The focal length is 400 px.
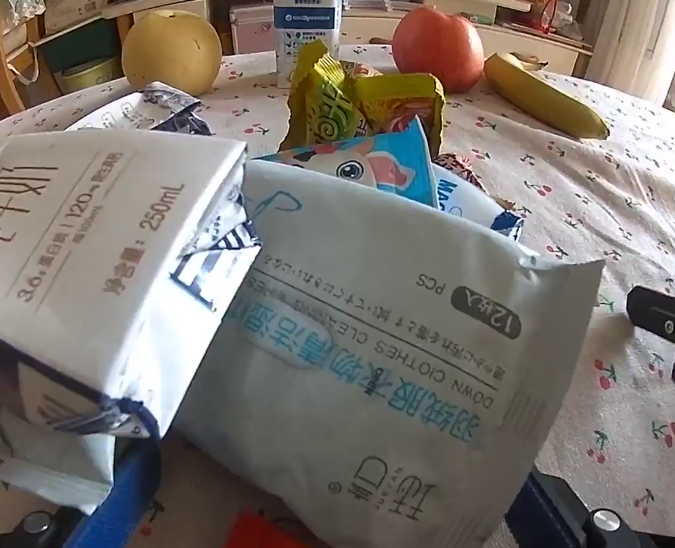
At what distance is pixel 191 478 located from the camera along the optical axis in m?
0.10

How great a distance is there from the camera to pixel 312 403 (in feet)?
0.28

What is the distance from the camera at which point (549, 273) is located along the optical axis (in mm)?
89

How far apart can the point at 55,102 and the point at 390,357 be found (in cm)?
44.6

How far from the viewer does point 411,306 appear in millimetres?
91

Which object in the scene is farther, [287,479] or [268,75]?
[268,75]

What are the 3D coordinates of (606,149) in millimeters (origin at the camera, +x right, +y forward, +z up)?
(226, 268, 112)

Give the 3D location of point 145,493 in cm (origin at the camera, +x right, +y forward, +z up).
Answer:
(-5.2, 8.6, -5.8)

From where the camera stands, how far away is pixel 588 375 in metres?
0.13

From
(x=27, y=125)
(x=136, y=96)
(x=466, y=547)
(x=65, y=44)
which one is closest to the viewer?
(x=466, y=547)

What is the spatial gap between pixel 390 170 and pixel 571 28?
1709 mm

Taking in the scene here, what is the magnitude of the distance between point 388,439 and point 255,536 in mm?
47

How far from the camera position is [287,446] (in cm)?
8.5

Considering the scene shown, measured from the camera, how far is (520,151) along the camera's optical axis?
23.8cm

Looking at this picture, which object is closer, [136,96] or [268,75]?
[136,96]

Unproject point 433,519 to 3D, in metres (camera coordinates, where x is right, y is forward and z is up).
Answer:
(0.023, 0.076, -0.055)

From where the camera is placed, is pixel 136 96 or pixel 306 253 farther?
pixel 136 96

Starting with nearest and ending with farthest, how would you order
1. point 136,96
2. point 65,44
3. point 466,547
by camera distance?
point 466,547 → point 136,96 → point 65,44

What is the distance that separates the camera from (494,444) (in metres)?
0.08

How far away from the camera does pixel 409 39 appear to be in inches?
10.68

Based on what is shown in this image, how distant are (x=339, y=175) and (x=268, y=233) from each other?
0.04 meters

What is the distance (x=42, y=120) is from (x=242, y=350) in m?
0.38

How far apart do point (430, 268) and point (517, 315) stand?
0.078ft
